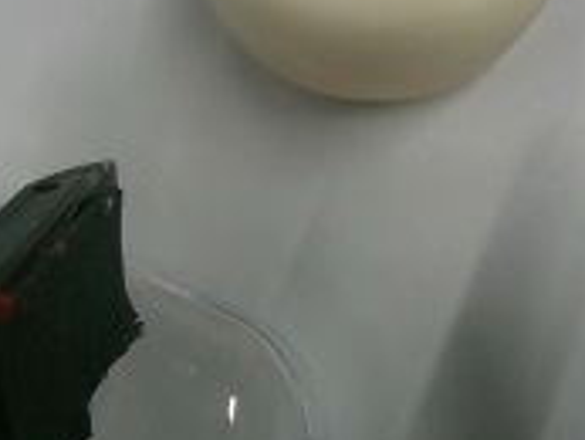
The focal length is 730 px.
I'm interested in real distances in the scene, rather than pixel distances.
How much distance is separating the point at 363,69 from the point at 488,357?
0.055 metres

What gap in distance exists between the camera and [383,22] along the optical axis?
0.355 ft

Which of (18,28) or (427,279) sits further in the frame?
(18,28)

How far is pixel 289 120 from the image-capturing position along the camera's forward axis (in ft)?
0.465

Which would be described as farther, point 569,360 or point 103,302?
point 569,360

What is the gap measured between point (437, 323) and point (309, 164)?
3.8 centimetres

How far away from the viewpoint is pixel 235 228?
5.51 inches

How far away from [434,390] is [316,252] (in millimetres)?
33

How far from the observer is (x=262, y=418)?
0.133 metres

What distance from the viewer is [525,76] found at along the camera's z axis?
137 millimetres

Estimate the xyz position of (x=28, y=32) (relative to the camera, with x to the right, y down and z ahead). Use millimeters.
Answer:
(-55, -40, 153)

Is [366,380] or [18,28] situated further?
[18,28]

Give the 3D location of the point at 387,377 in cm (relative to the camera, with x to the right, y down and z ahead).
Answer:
(1.7, 2.8, 13.2)

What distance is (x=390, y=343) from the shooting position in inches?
5.21

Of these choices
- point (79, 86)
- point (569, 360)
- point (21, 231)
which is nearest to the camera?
point (21, 231)

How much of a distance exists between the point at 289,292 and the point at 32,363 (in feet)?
0.225

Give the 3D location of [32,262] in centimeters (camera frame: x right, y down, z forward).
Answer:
(-2.6, 0.4, 7.5)

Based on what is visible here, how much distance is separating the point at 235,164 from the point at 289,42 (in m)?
0.033

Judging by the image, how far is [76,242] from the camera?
0.273 feet

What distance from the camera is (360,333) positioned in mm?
133

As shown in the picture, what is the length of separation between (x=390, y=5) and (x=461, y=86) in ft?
0.118

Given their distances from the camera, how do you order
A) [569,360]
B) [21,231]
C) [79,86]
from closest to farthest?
[21,231] → [569,360] → [79,86]

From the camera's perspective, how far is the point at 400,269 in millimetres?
134
